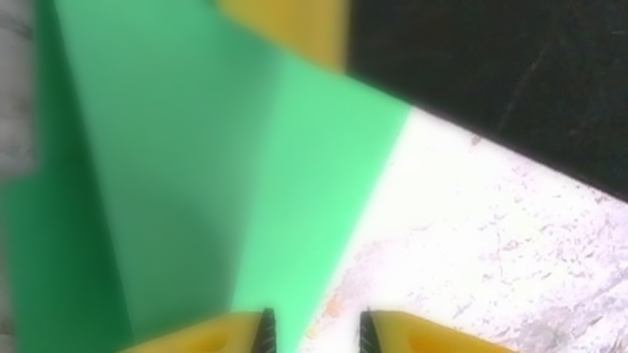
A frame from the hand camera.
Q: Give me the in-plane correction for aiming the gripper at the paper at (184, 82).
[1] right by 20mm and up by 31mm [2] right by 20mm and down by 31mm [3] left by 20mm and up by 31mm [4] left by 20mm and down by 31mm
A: 3
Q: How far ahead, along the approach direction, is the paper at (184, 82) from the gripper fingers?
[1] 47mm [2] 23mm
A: 2
